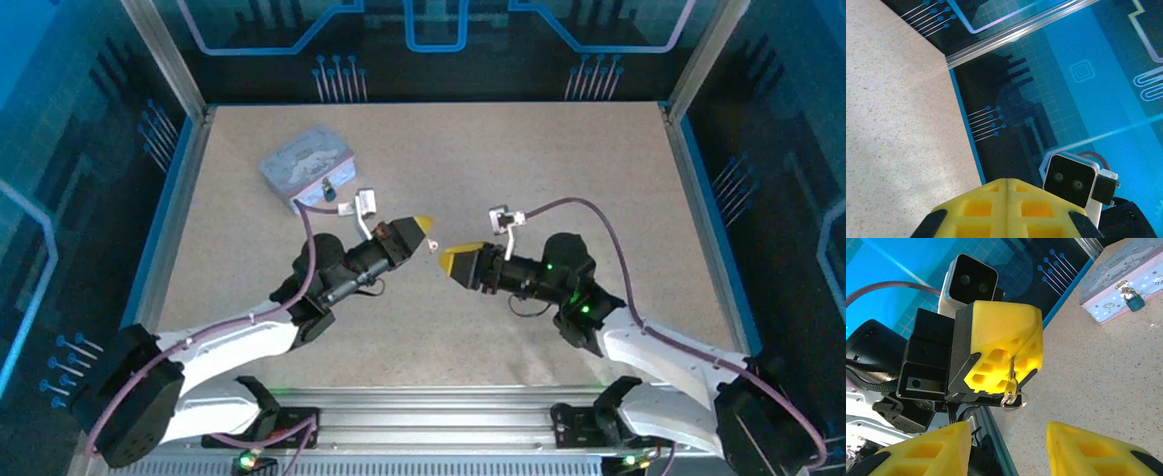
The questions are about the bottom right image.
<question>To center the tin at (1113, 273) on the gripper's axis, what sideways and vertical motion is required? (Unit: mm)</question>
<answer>223 millimeters right; 56 millimeters up.</answer>
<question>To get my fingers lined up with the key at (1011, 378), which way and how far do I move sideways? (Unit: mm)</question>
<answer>2 millimeters right.</answer>
